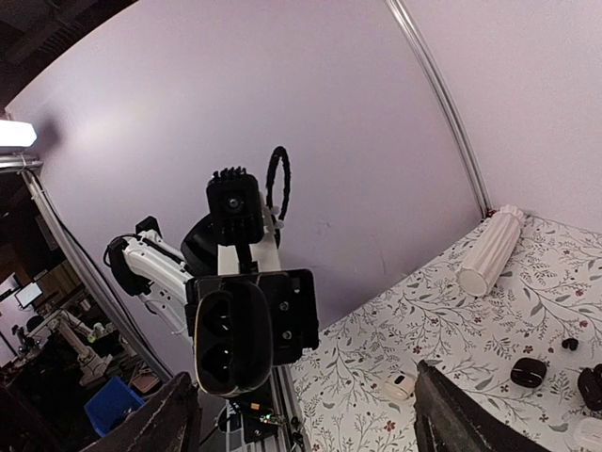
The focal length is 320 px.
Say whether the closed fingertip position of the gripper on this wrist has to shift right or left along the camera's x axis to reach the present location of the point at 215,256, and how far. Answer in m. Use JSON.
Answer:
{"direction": "left", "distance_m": 0.085}

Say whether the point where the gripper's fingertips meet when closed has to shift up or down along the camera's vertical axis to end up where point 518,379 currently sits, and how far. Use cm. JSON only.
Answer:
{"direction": "down", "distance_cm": 16.9}

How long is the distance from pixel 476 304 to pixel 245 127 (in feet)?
2.02

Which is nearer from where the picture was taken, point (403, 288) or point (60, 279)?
point (403, 288)

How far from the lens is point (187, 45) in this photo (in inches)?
24.84

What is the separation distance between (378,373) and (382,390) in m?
0.04

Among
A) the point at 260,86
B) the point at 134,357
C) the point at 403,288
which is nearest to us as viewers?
the point at 260,86

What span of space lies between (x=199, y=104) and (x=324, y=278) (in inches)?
20.32

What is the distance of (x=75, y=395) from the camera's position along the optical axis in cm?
262.2

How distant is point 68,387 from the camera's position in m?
2.64

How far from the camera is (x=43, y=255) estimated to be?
2.366 feet

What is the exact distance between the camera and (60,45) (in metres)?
1.51

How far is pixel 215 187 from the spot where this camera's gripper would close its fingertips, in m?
0.15

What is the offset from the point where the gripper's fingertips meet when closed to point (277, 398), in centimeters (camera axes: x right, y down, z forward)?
(-5.3, 30.5, 49.8)

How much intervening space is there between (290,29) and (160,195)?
1.624 feet

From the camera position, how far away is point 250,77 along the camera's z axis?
0.68 metres

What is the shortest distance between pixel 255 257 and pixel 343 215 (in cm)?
55.3

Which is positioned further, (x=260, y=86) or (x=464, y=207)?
(x=464, y=207)

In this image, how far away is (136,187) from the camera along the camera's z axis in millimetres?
672

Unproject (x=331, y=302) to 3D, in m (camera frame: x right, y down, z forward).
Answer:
(0.077, 0.205, 0.821)

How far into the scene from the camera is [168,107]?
2.144ft

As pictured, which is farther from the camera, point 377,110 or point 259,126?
point 377,110

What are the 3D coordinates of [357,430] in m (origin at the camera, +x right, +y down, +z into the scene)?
(0.090, 0.333, 0.440)

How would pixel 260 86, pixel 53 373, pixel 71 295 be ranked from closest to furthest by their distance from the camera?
pixel 260 86, pixel 71 295, pixel 53 373

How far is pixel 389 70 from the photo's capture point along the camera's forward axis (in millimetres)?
734

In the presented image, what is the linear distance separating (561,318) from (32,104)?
3.963ft

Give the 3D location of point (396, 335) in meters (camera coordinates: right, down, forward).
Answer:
(0.191, 0.225, 0.604)
